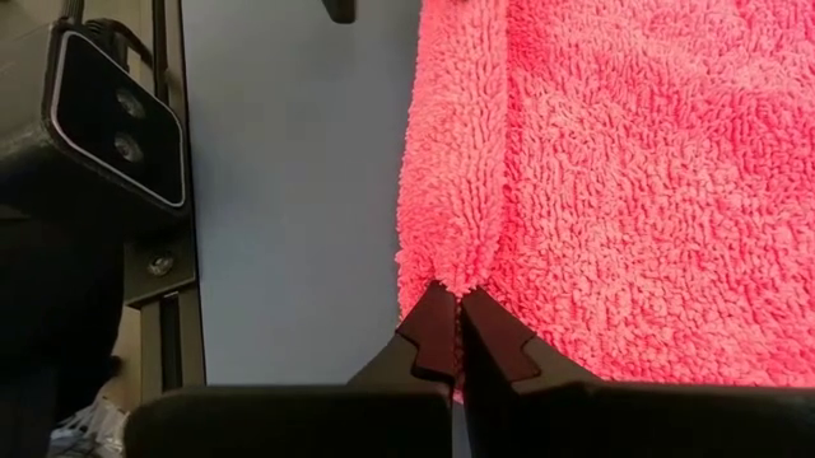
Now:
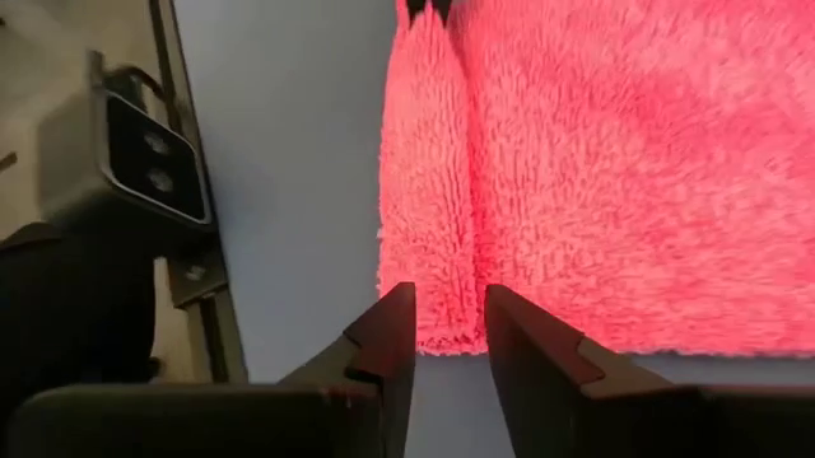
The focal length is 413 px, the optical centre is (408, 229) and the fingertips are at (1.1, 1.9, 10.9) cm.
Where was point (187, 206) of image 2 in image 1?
[160, 186]
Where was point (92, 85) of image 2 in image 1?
[60, 27]
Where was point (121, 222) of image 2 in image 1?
[69, 190]
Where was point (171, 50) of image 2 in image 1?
[169, 20]
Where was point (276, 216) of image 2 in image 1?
[265, 210]
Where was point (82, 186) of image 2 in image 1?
[21, 137]
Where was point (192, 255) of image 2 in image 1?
[158, 244]
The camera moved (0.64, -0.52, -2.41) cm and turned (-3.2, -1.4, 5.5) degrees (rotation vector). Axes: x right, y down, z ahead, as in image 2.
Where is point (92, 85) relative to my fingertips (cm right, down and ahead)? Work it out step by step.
Match in image 1: (60, 27)
Lens distortion: small
Corrected for the turn = (60, 27) rotated by (3.2, 1.4, -5.5) degrees = (49, 37)
Parallax in y = 37 - 85 = -48 px
Pixels from centre = 37 - 229 = -192 px
Depth = (focal length × move down - pixels from centre × move ahead) / parallax = (413 × (-0.52) - (-192) × (-2.41)) / (-48) = (-214.76 - 462.72) / (-48) = -677.48 / (-48) = 14.1 cm
Right of the camera = (x - centre x) × depth / focal length = (92 - 408) × 14.1 / 413 = -10.8 cm
Down from the camera = (y - centre y) × depth / focal length = (85 - 229) × 14.1 / 413 = -4.9 cm
From the fingertips = (right, down, depth) - fingertips = (-10.8, -4.9, 14.1) - (1.1, 1.9, 10.9) = (-11.9, -6.8, 3.2) cm
Between the fingers? no
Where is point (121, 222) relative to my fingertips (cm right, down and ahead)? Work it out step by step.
Match in image 1: (69, 190)
Lens distortion: small
Corrected for the turn = (69, 190) rotated by (3.2, 1.4, -5.5) degrees = (81, 199)
Parallax in x = 81 - 121 = -40 px
Pixels from centre = 81 - 408 = -327 px
Depth = (focal length × move right - pixels from centre × move ahead) / parallax = (413 × 0.64 - (-327) × (-2.41)) / (-40) = (264.32 - 788.07) / (-40) = -523.75 / (-40) = 13.1 cm
Right of the camera = (x - centre x) × depth / focal length = (121 - 408) × 13.1 / 413 = -9.1 cm
Down from the camera = (y - centre y) × depth / focal length = (222 - 229) × 13.1 / 413 = -0.2 cm
From the fingertips = (right, down, depth) - fingertips = (-9.1, -0.2, 13.1) - (1.1, 1.9, 10.9) = (-10.2, -2.1, 2.2) cm
Between the fingers? no
